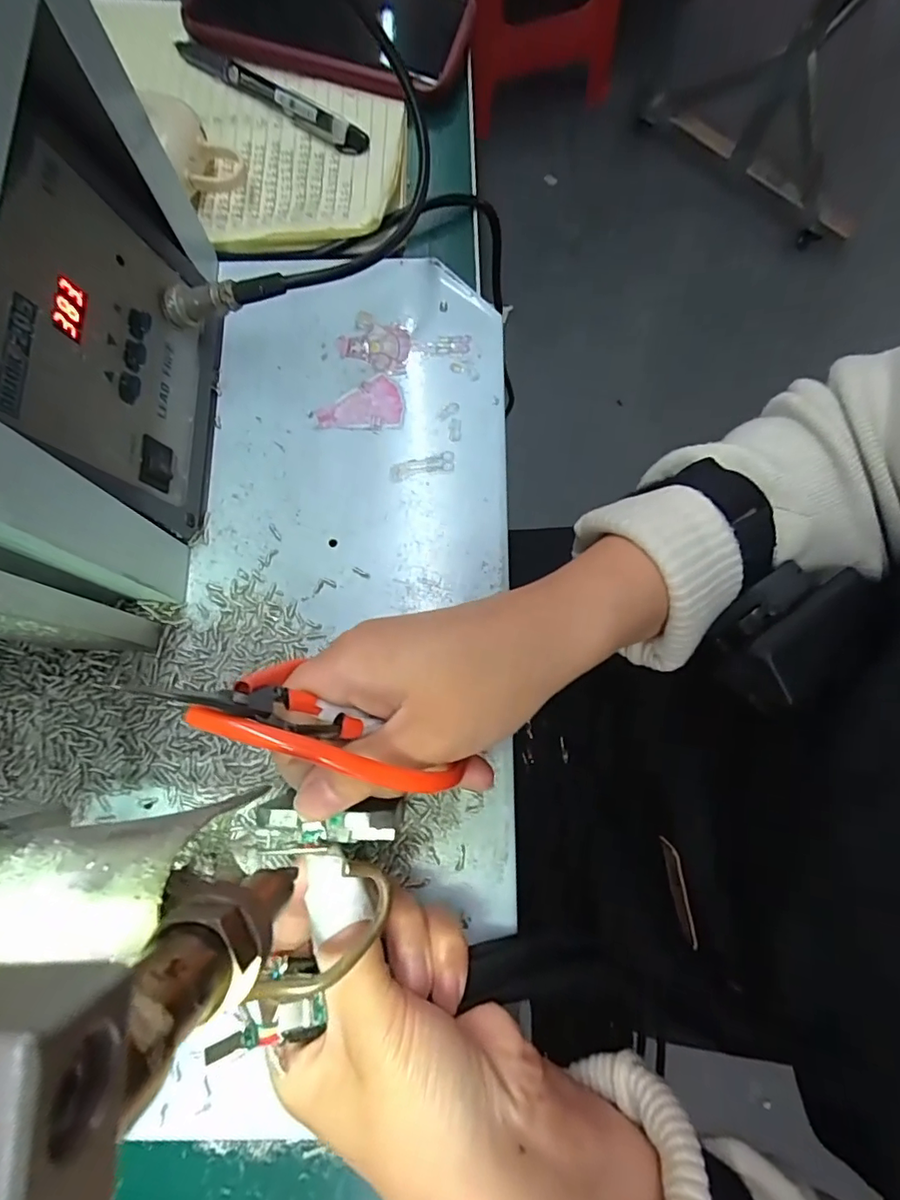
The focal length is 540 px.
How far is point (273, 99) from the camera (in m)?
0.310
